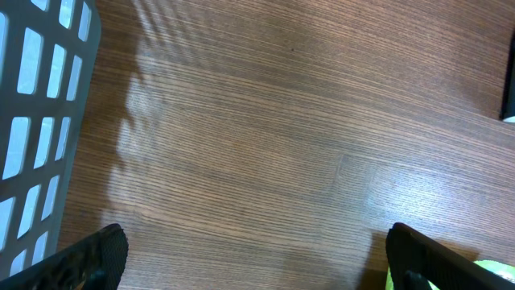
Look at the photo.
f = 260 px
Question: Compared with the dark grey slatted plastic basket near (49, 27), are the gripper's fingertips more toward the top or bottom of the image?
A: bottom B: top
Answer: A

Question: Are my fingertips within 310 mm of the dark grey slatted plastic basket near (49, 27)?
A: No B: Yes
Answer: B

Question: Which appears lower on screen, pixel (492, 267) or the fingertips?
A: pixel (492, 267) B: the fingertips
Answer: A

